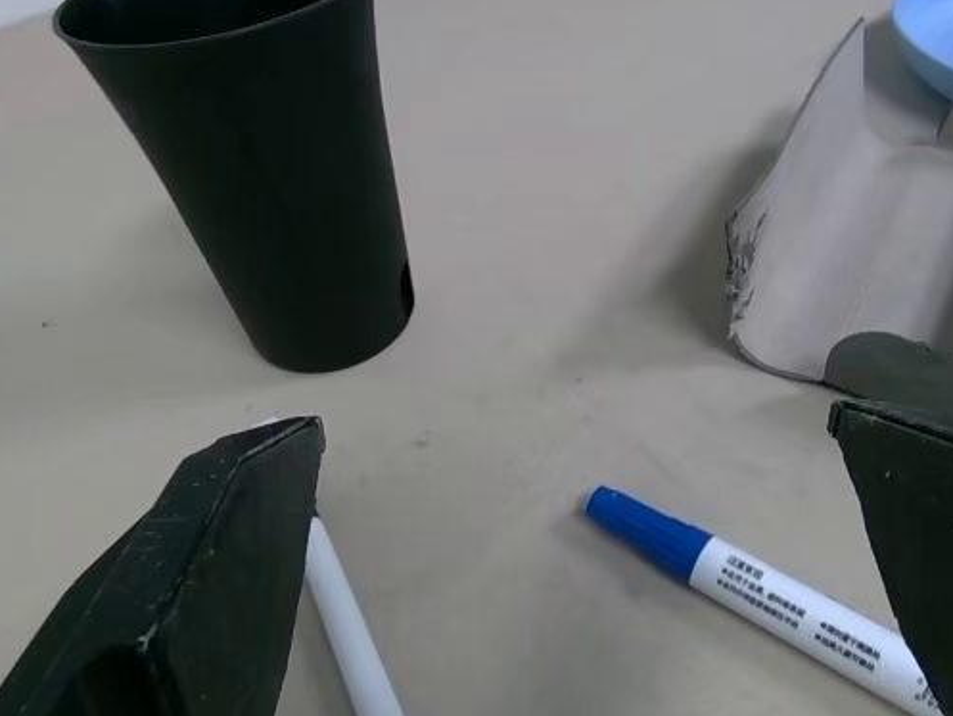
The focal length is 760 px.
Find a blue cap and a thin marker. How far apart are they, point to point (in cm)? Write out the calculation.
Blue cap: at (675, 544), depth ≈ 16.2 cm
Thin marker: at (836, 636), depth ≈ 14.3 cm
Difference across the image ≈ 3.0 cm
Depth difference = 16.2 − 14.3 = 1.9 cm
Straight-line distance = √(difference across the image² + depth difference²) = √(3.0² + 1.9²) = 3.6 cm
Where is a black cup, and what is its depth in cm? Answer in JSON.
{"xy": [227, 48], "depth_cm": 14.9}
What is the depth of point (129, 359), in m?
0.23
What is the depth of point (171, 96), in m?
0.16
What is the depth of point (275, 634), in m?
0.08
